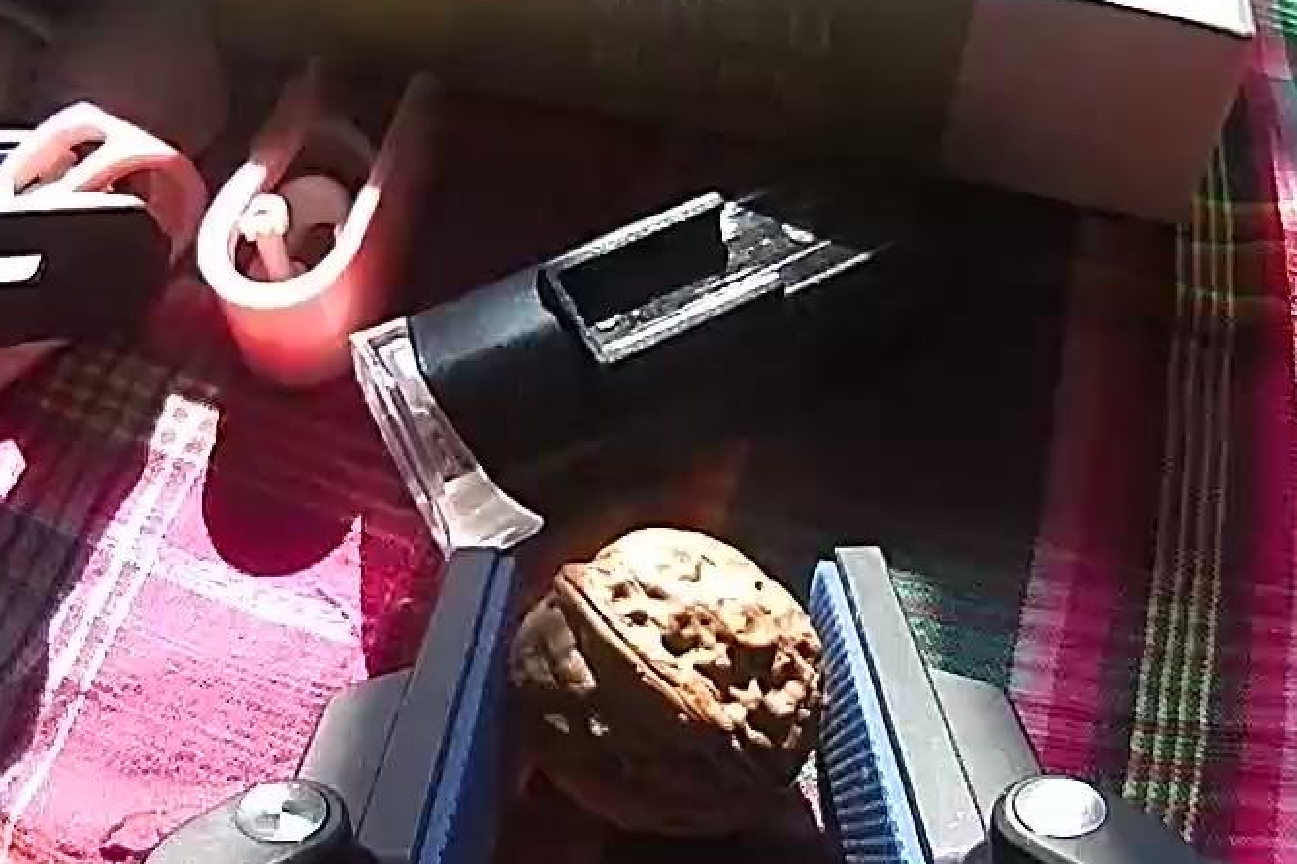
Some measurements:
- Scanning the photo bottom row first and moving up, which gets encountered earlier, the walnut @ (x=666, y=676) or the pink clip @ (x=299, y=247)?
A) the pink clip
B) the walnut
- B
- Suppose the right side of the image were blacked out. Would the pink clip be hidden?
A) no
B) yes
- A
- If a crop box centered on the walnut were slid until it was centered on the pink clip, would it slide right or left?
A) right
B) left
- B
